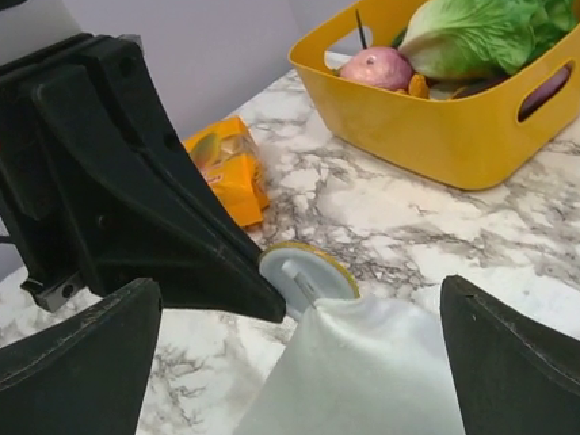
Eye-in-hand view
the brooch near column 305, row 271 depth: 198 millimeters
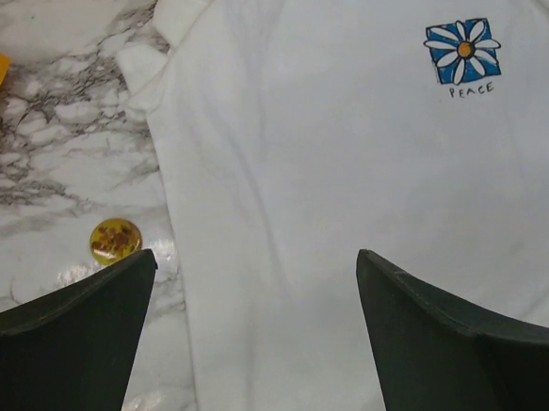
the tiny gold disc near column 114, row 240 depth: 326 millimeters
